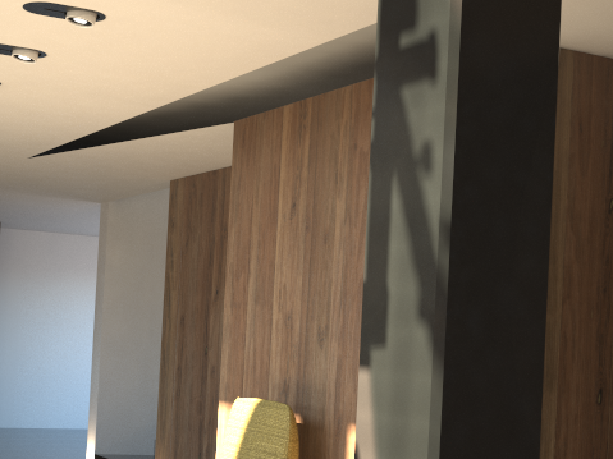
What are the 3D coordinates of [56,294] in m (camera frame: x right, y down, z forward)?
(-3.43, 0.89, 15.35)

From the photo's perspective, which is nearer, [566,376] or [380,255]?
[380,255]

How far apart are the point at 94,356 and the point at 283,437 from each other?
244 inches

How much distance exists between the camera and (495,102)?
4.85 ft

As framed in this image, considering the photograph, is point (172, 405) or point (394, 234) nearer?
point (394, 234)

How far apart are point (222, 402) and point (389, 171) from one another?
5234mm

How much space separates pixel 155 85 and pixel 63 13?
1303 mm

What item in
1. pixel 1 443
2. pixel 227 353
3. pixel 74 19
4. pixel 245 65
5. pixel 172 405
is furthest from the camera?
pixel 1 443

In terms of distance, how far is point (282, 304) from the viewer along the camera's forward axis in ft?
20.1

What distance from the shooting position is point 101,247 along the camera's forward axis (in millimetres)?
11389

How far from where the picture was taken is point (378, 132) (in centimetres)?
157

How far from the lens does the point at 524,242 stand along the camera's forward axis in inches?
58.6

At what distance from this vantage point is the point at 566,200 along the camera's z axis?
4904 mm

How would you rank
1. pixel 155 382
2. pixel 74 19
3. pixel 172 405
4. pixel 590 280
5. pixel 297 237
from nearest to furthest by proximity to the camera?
1. pixel 74 19
2. pixel 590 280
3. pixel 297 237
4. pixel 172 405
5. pixel 155 382

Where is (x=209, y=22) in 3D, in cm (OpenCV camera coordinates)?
(-40, -85, 470)

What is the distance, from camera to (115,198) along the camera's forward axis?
11.1 metres

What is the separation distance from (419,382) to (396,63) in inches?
16.9

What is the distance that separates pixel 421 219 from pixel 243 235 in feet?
16.8

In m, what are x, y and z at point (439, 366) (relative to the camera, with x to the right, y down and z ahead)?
(0.16, 0.17, 1.42)

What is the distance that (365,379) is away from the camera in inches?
60.5

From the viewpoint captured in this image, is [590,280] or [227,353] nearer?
[590,280]

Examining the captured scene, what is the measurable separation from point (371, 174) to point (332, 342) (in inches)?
163

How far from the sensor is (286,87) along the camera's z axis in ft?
24.0
